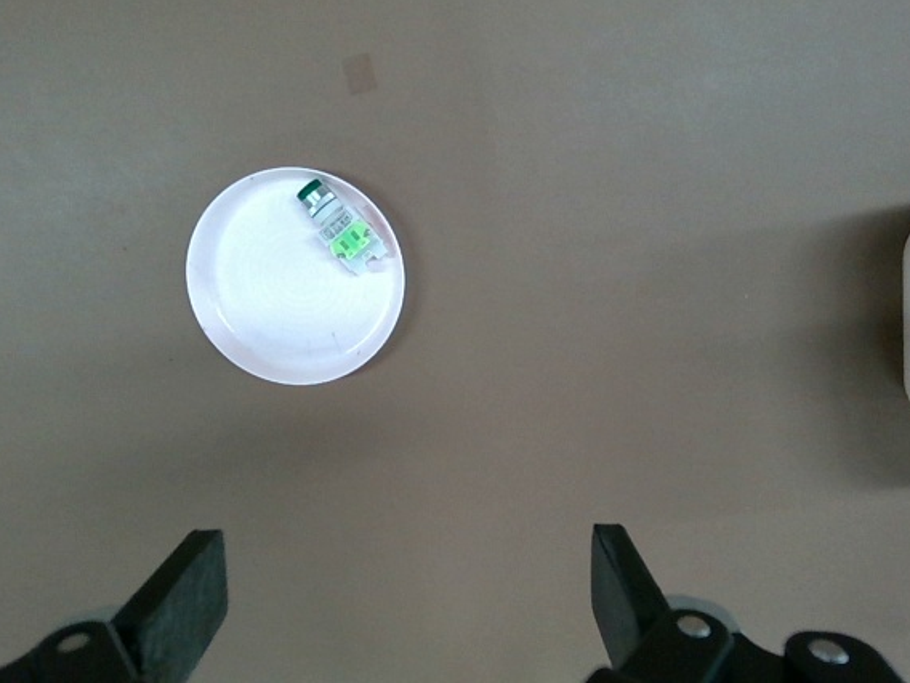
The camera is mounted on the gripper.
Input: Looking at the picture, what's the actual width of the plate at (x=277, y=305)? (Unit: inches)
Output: Around 7.3 inches across.
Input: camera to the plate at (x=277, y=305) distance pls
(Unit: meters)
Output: 0.545 meters, roughly.
